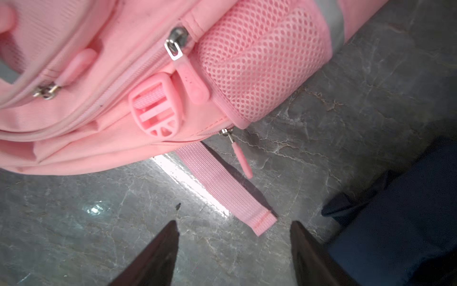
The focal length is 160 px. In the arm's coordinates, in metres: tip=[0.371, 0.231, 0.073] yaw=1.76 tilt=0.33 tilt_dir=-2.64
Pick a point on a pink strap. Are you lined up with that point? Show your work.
Pink strap: at (222, 188)
Spot straight below the gripper: (237, 187)
Offset right in the picture ≈ -0.015 m
Offset up in the picture ≈ -0.002 m
Picture right, in the arm's axes = (cos(yaw), sin(yaw)) = (cos(1.76), sin(1.76)) = (-0.188, 0.982)
Picture up, in the arm's axes = (-sin(yaw), cos(yaw)) = (-0.982, -0.188)
Move = offset right * picture right + offset up * picture up = -0.015 * (-0.188, 0.982) + (-0.002) * (-0.982, -0.188) = (0.005, -0.014) m
Target = tip + move = (0.371, 0.231) + (0.005, -0.014) = (0.376, 0.217) m
Distance to move = sqrt(0.005^2 + (-0.014)^2) = 0.015 m
Lined up (within 0.02 m)? 0.015 < 0.02, so yes
